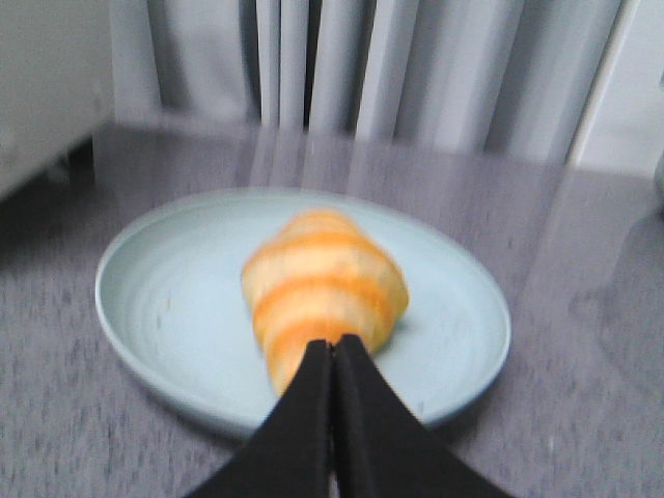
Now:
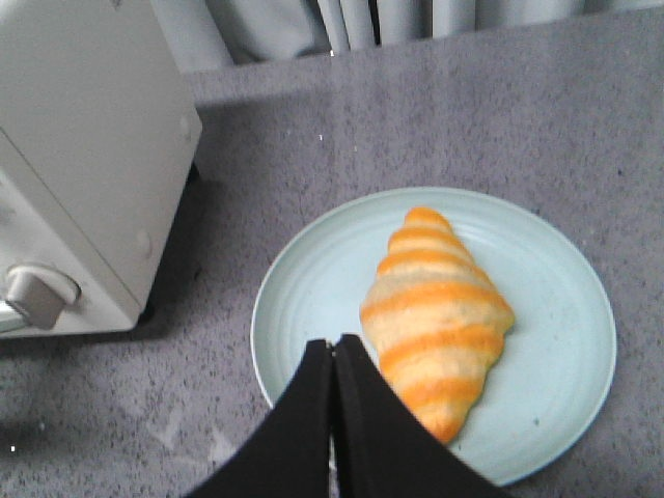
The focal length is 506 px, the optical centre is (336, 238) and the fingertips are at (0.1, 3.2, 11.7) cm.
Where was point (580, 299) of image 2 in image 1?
[475, 312]
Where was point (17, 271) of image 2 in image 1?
out of view
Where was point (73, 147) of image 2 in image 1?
out of view
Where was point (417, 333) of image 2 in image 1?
[305, 275]
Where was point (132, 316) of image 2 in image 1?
out of view
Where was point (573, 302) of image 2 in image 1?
[467, 314]
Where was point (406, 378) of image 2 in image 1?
[283, 317]
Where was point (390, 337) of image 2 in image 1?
[273, 279]
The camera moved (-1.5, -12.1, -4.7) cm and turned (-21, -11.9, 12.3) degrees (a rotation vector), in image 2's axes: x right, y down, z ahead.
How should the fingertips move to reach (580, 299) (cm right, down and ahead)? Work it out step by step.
Same point in image 1: (475, 312)
Lens distortion: small
Corrected for the turn = (475, 312) rotated by (21, 11.9, -12.3) degrees = (596, 75)
Shift in y = 75 - 299 = -224 px
Pixels from centre = 75 - 238 = -163 px
Depth = (focal length * move down - pixels from centre * move ahead) / shift = (506 * (-12.1) - (-163) * (-4.7)) / (-224) = (-6122.6 - 766.1) / (-224) = -6888.7 / (-224) = 30.8 cm
Right of the camera ≈ 14.7 cm
Down from the camera ≈ 3.7 cm
Offset = (right, down, depth) - fingertips = (14.7, 3.7, 30.8) - (0.1, 3.2, 11.7) = (14.6, 0.5, 19.1) cm
Between the fingers? no
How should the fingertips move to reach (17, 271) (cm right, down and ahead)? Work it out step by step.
Same point in image 1: out of view, so can't triangulate
Depth ≈ 26.5 cm
Right of the camera ≈ -16.5 cm
Down from the camera ≈ 1.7 cm
Offset = (right, down, depth) - fingertips = (-16.5, 1.7, 26.5) - (0.1, 3.2, 11.7) = (-16.6, -1.5, 14.8) cm
Between the fingers? no
